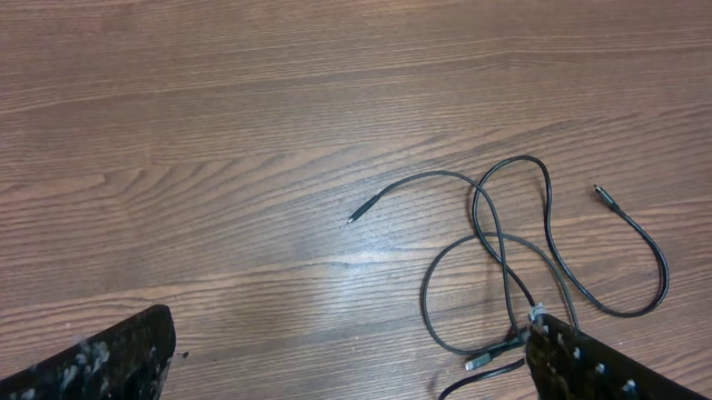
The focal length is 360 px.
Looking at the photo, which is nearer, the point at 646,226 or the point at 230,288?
the point at 230,288

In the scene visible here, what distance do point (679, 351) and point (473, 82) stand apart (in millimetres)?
380

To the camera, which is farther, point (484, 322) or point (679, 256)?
point (679, 256)

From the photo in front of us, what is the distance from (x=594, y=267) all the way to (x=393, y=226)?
0.772ft

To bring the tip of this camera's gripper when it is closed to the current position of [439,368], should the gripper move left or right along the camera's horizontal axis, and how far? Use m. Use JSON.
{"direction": "right", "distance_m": 0.085}

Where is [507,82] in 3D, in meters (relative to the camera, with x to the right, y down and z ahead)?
(0.189, -0.149, 0.453)

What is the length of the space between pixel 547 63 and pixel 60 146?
582mm

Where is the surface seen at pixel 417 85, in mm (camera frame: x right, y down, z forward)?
(73, -141, 439)

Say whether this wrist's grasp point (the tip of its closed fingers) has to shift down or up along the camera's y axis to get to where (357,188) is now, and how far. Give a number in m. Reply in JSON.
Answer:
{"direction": "up", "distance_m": 0.048}

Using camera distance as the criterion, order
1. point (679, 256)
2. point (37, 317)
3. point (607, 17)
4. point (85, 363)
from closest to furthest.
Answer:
1. point (85, 363)
2. point (37, 317)
3. point (679, 256)
4. point (607, 17)

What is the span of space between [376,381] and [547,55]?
451 mm

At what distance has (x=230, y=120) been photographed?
1.328ft

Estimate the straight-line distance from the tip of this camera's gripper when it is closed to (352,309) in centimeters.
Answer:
28.5

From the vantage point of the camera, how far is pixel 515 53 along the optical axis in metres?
0.464

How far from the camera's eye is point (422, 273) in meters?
0.385

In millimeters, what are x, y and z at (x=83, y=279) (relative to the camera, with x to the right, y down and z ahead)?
(-268, 77, 351)

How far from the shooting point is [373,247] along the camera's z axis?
387mm

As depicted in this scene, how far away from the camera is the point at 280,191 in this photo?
0.391 metres

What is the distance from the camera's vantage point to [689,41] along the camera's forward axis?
498 mm

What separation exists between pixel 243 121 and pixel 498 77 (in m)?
0.318

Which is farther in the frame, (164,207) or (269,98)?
(269,98)

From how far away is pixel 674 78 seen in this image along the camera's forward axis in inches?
18.94

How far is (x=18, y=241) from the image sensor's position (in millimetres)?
353

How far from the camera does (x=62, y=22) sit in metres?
0.414

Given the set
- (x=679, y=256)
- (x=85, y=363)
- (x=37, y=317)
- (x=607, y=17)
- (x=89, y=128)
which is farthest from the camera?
(x=607, y=17)

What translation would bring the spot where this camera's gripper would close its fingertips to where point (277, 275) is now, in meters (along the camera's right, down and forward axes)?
(-0.081, 0.042, 0.275)

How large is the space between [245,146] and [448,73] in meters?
0.261
